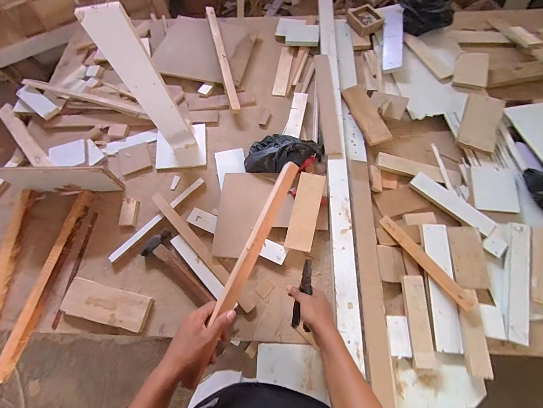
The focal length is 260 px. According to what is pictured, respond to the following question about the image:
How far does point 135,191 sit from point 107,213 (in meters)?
0.098

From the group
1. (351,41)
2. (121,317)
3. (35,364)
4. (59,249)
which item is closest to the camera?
(121,317)

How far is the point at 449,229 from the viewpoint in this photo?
0.648 m

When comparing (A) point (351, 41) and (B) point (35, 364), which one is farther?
(B) point (35, 364)

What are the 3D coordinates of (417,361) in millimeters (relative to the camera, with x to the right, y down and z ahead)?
(319, 343, 562)

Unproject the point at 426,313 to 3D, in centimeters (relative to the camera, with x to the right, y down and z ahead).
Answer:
(36.0, 25.4, 59.5)

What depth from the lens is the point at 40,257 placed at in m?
0.740

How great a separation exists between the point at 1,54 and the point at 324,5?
67.74 inches

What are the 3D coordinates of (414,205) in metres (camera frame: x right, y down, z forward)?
(0.402, 0.003, 0.721)

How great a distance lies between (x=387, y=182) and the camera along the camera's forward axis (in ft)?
2.456

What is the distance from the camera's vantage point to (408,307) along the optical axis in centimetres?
60.6

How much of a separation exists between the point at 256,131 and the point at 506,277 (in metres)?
0.781

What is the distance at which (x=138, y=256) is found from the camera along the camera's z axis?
69.9 centimetres

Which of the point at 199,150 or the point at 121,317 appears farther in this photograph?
the point at 199,150

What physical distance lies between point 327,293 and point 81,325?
2.051 ft

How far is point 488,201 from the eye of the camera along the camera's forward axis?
68.4 cm

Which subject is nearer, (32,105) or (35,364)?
(32,105)

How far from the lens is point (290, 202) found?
73.4 cm

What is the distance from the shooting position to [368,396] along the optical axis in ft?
1.258

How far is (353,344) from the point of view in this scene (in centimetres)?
57.0

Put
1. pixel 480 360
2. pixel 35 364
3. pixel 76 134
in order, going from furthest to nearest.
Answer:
pixel 35 364 > pixel 76 134 > pixel 480 360

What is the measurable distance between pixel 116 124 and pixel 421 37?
1.128 metres

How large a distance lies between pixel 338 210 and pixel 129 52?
23.64 inches
